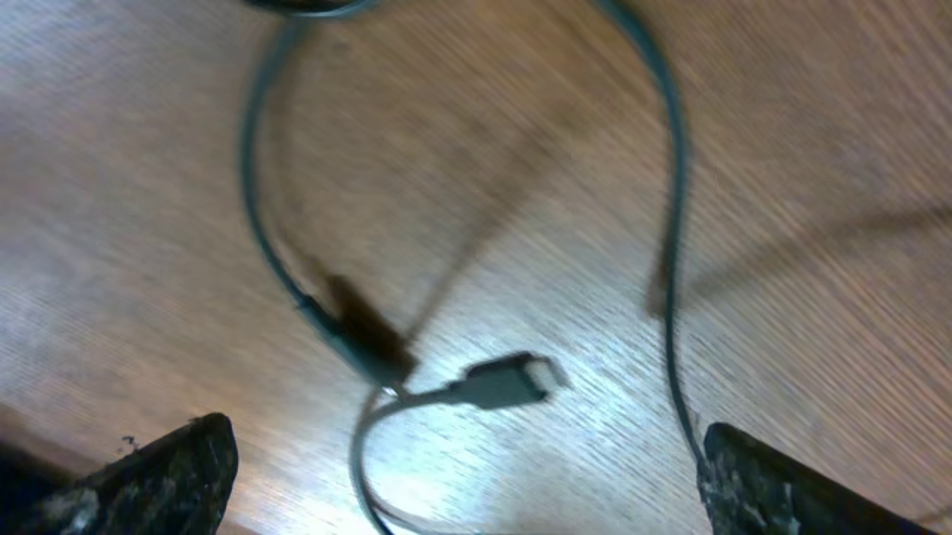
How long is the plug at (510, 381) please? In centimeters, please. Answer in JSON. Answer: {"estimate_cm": 3.8}
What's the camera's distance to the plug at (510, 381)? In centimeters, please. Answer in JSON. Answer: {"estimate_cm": 16.6}
